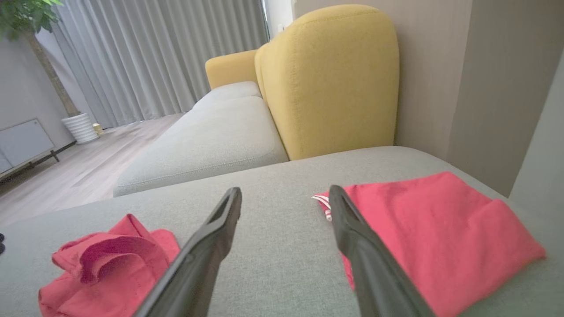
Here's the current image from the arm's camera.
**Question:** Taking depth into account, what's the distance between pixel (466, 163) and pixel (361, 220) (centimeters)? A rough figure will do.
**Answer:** 59 cm

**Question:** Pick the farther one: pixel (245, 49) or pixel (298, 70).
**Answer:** Pixel (245, 49)

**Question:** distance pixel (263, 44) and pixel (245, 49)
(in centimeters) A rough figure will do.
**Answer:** 29 cm

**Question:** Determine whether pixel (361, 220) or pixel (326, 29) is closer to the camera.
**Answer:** Pixel (361, 220)

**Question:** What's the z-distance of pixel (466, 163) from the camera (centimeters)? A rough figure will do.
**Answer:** 51 cm

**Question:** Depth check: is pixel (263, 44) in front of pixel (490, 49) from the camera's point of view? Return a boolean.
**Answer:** False

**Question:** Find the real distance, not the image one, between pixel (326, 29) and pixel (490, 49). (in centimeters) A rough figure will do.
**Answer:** 33 cm

